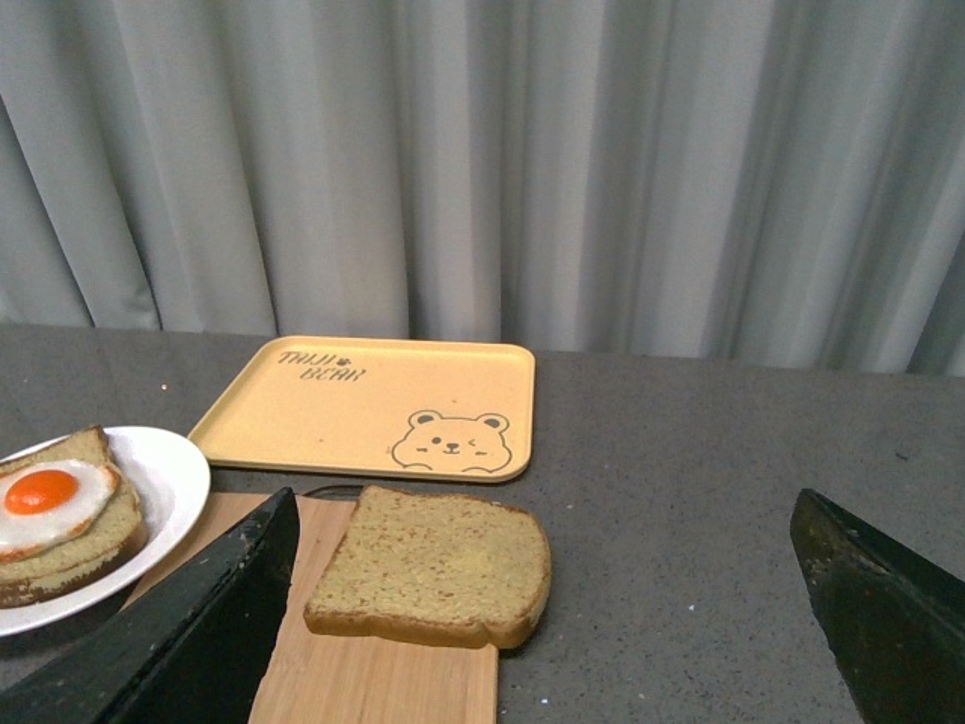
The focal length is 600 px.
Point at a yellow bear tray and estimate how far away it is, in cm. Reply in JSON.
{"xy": [333, 424], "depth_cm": 58.1}
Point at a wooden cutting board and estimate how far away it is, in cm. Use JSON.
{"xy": [379, 681], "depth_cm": 34.0}
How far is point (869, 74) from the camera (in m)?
0.542
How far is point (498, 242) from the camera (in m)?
0.664
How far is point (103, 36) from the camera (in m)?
0.583
